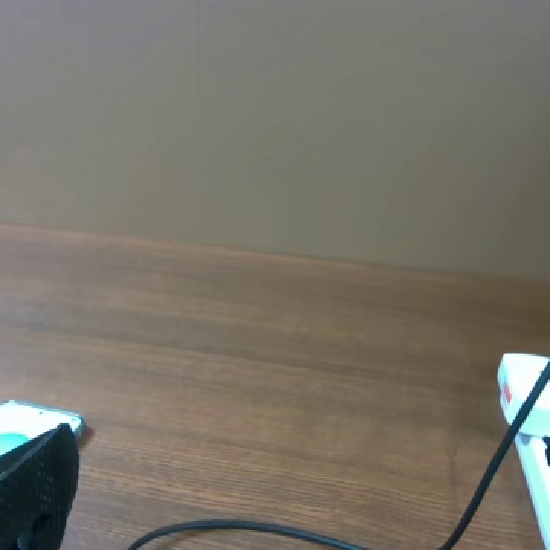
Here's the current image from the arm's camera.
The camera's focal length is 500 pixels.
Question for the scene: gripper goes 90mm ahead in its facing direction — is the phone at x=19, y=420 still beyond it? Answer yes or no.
Yes.
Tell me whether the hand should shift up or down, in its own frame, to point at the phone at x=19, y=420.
Down.
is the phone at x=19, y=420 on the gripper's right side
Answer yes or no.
No.
